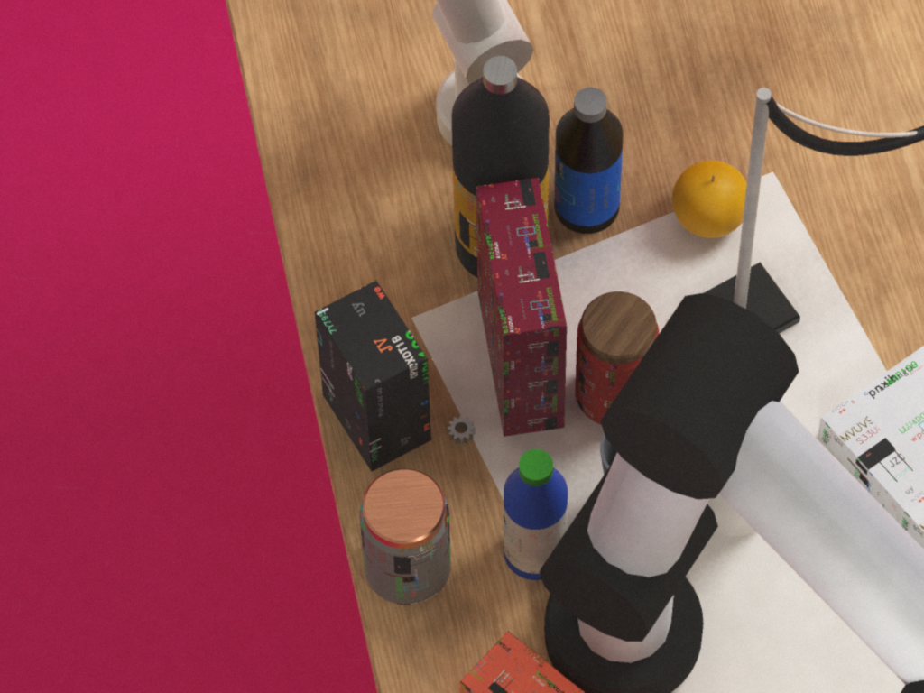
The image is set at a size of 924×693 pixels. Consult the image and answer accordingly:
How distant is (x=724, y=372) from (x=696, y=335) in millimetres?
38

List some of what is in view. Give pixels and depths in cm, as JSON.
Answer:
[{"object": "jar", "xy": [610, 348], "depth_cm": 332.0}, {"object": "bottle", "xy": [588, 164], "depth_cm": 342.0}]

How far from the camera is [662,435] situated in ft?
9.20

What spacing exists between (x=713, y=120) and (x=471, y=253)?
11.48 inches

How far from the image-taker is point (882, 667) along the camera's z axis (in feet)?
10.91

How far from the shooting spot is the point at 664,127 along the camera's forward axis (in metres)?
3.59

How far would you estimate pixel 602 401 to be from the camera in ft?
11.13

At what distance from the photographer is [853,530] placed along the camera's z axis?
111.54 inches

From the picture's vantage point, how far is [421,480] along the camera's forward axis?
3.27 m

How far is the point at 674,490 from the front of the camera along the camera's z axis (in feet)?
9.43

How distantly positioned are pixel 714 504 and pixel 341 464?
0.35 metres

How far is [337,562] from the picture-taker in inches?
171.48

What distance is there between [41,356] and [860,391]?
1385 millimetres

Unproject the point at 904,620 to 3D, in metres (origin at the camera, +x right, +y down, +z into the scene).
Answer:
(0.339, 0.210, 2.840)

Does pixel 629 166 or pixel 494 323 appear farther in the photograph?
pixel 629 166

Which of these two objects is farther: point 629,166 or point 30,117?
point 30,117

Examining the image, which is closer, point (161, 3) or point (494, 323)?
point (494, 323)

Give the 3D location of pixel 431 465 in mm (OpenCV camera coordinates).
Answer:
(-28, 110, 3424)
